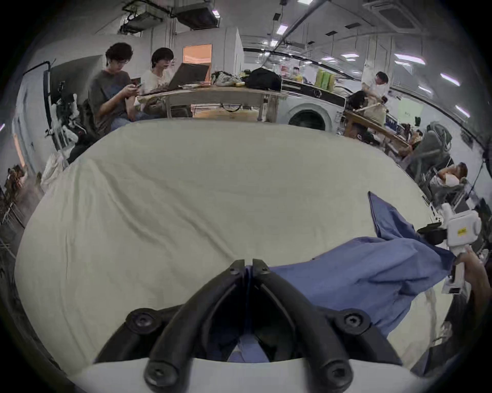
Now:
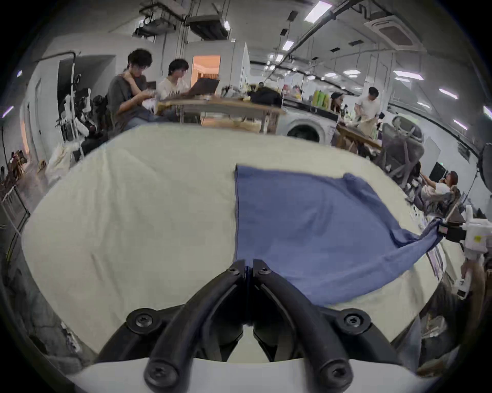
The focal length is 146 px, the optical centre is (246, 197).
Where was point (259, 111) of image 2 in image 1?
[256, 95]
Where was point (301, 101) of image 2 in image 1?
[303, 83]
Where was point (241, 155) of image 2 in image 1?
[233, 157]
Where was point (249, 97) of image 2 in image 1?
[243, 82]
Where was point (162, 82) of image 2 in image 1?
[146, 75]
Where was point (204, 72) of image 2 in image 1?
[196, 63]
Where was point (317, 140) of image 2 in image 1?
[323, 128]
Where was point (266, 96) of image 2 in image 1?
[263, 77]
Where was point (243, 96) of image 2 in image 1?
[236, 80]
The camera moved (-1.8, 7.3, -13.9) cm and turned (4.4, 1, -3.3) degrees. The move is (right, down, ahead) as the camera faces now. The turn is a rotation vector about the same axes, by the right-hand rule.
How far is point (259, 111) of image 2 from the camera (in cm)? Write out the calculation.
In image 1: (256, 95)
Lens distortion: too large to triangulate
Estimated depth ≈ 109.5 cm
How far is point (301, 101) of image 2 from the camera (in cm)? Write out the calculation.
In image 1: (303, 83)
Lens distortion: too large to triangulate
Estimated depth ≈ 104.8 cm
